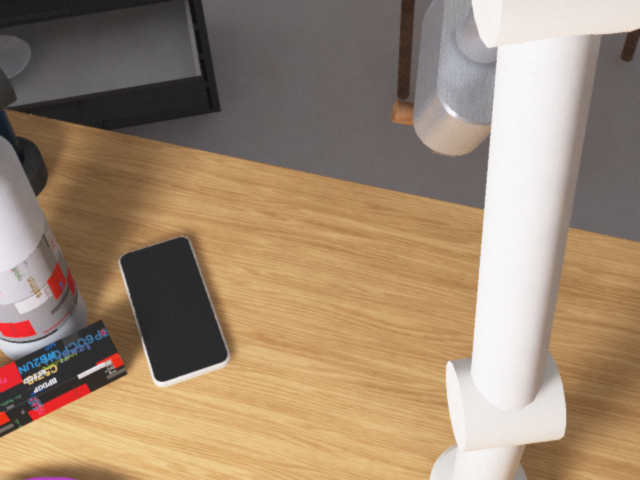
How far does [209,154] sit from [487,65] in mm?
404

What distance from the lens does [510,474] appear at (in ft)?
2.379

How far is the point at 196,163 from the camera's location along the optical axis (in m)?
1.040

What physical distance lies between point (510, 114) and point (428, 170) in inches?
65.41

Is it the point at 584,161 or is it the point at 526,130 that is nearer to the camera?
the point at 526,130

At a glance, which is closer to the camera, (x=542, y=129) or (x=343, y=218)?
(x=542, y=129)

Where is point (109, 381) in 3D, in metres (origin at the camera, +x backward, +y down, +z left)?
(-0.895, 0.129, 0.192)

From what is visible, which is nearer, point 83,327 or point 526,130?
point 526,130

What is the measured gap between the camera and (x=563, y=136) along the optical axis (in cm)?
47.5

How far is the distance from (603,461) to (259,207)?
1.354 ft

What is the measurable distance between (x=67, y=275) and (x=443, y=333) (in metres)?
0.348

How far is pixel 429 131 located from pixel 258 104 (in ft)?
5.053

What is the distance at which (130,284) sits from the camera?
0.948 meters

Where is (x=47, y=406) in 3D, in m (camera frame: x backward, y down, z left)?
(-0.873, 0.148, 0.243)

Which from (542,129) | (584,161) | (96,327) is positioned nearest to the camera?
(542,129)

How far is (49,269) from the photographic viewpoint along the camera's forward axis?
2.720 feet

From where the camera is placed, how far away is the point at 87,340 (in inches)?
34.68

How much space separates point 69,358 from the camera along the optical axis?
0.871 m

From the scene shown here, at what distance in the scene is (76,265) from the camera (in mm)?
972

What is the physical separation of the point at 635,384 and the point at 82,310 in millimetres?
512

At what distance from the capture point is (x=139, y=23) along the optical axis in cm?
201.7

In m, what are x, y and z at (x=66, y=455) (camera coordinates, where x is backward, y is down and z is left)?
(-0.860, 0.189, 0.223)

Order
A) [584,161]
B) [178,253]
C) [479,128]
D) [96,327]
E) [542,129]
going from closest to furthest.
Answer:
[542,129] < [479,128] < [96,327] < [178,253] < [584,161]
